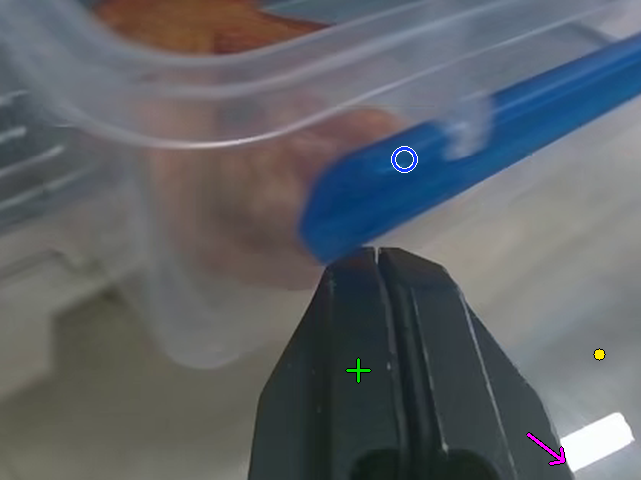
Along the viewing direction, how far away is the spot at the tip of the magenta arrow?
approximately 60 mm
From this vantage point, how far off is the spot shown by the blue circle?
approximately 92 mm
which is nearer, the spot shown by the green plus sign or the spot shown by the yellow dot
the spot shown by the green plus sign
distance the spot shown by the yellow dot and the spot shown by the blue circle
approximately 128 mm
